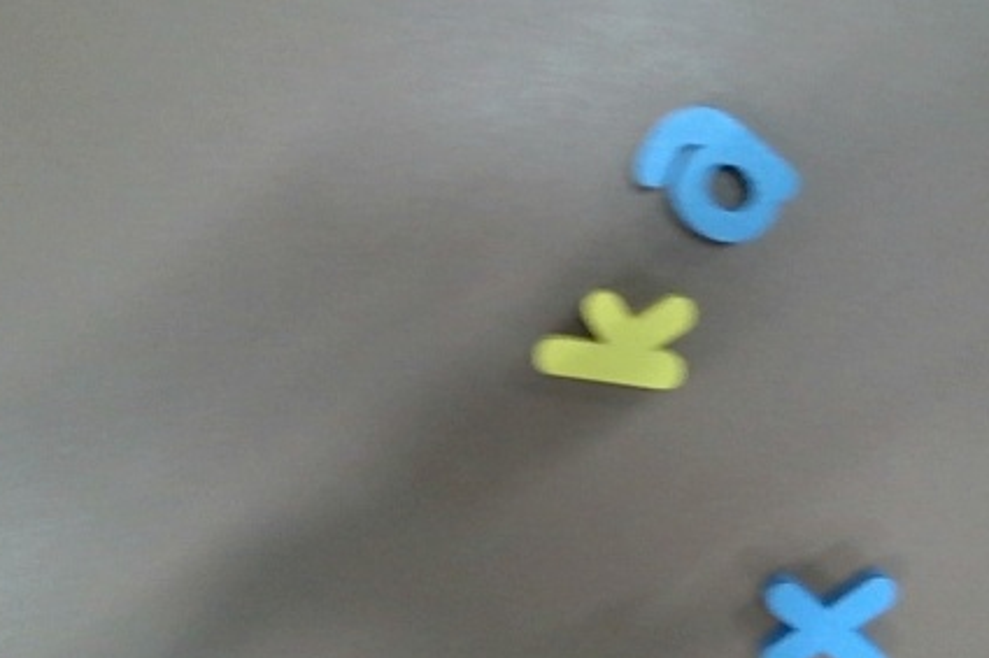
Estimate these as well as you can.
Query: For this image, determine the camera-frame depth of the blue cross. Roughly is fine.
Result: About 9 in from the camera.
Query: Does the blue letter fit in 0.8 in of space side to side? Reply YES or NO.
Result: NO.
